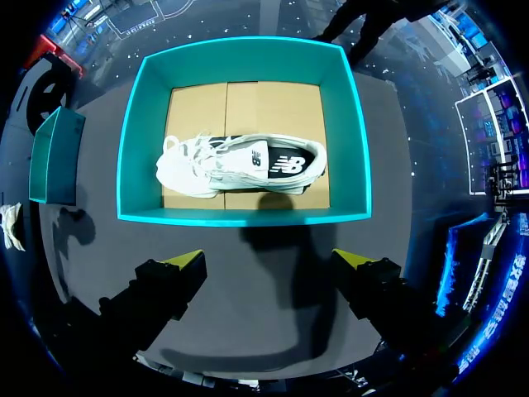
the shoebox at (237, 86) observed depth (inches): 13.3
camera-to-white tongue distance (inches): 9.4
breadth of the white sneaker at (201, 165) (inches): 3.0
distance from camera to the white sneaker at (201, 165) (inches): 9.4
